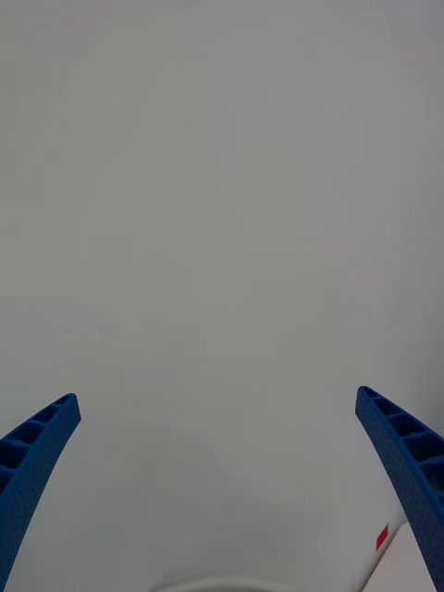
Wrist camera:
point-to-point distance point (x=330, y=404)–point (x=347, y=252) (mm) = 157
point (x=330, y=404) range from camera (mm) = 369
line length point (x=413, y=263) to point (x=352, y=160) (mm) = 187
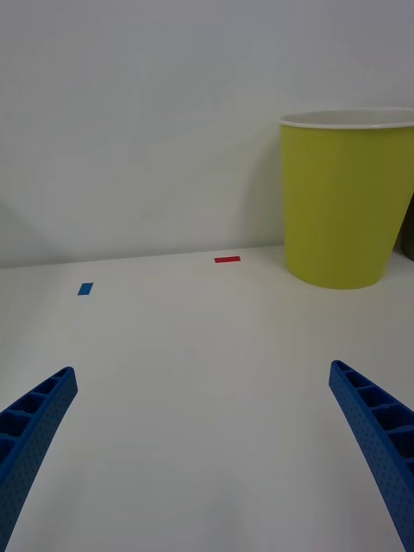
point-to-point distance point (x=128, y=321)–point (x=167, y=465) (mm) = 224
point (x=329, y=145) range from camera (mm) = 403
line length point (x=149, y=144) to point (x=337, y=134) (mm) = 302
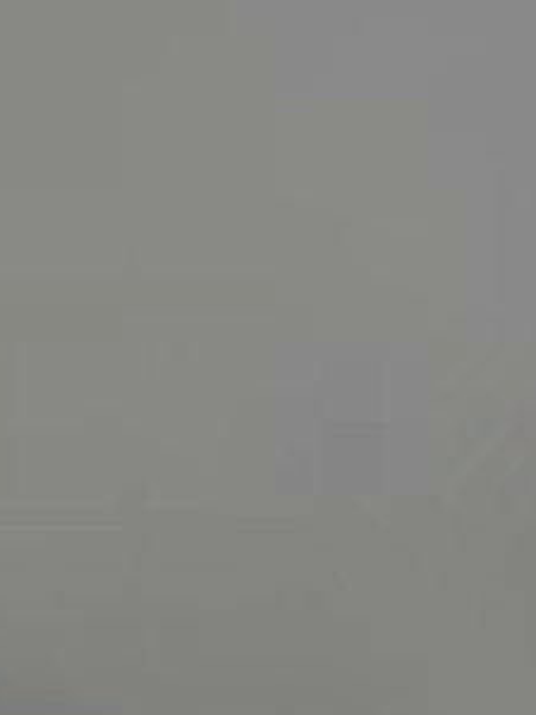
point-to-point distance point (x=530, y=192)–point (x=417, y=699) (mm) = 243
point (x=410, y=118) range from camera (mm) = 411
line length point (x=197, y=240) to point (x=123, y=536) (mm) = 107
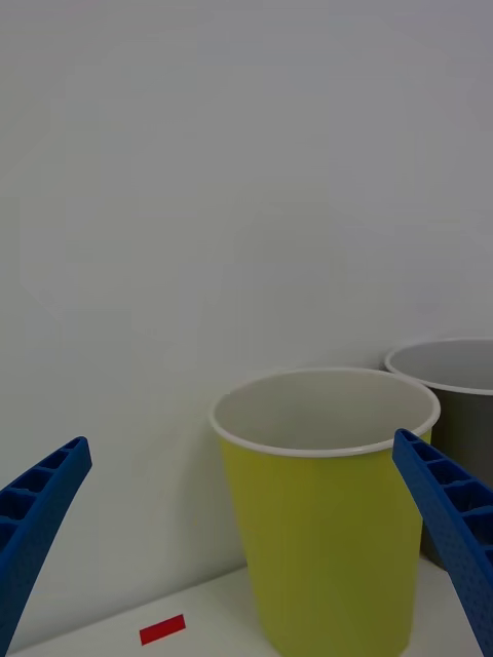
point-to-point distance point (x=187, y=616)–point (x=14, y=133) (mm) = 518
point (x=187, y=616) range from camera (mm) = 441
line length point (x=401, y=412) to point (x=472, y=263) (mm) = 281
